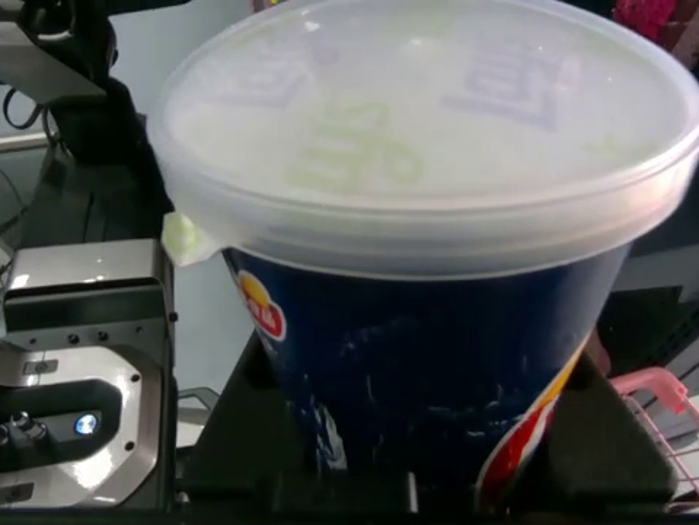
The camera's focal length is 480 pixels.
Prompt: How far away does the point at <34, 159> sit from the point where this was shot? Reply in plain English.
Response: The scene depth at the point at <34, 159> is 1598 millimeters.

Prompt: With the point at <120, 455> as zero, what's the depth of the point at <657, 349>? Reply in plain English.
Response: From the viewpoint, the point at <657, 349> is farther than the point at <120, 455> by approximately 86 millimeters.

Prompt: Can you tell if the point at <73, 430> is closer to the camera than the point at <96, 223>?
Response: Yes.

